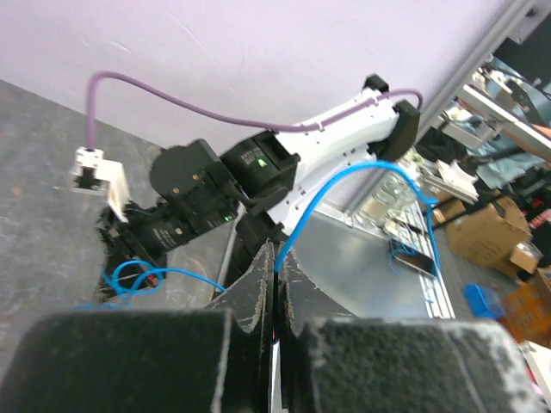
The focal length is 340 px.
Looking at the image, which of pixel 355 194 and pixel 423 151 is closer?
pixel 355 194

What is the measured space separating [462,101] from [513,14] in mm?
257

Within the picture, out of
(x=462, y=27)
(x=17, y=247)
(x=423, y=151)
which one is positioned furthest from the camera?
(x=423, y=151)

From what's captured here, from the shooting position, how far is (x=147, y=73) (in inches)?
28.81

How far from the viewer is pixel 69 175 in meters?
0.629

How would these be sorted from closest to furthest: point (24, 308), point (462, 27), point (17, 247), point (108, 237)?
point (108, 237) < point (24, 308) < point (17, 247) < point (462, 27)

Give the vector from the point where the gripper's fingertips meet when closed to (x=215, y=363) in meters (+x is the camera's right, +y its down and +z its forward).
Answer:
(-0.004, -0.004, -0.117)

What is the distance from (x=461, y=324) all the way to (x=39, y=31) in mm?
921

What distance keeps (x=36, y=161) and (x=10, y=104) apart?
17.6 centimetres

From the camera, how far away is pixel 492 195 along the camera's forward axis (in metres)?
1.568

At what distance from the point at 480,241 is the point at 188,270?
2.636 meters

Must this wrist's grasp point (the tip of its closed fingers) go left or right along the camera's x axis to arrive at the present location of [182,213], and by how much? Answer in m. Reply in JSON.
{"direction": "left", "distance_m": 0.107}

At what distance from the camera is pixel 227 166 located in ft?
1.323

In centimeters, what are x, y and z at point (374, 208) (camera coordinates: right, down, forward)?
(25.6, 0.4, 92.6)

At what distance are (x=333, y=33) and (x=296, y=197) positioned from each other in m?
0.355

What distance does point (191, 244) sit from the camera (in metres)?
0.642

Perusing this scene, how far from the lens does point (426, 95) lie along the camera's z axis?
2.370ft

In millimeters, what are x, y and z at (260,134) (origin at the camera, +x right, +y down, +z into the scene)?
(-25, -90, 417)

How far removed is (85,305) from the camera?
486 mm

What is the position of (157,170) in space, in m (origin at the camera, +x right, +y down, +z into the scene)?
(-0.122, -0.036, 0.332)

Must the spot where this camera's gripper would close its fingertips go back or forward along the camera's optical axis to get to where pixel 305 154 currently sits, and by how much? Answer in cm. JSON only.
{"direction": "forward", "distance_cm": 26.5}

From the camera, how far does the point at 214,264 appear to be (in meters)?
0.635

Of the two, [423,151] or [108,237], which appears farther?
[423,151]

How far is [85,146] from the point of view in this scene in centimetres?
69.6

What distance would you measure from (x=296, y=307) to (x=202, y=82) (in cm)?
74.2

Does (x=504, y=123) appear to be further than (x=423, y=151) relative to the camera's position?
No

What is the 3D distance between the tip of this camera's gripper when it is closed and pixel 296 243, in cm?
62.5
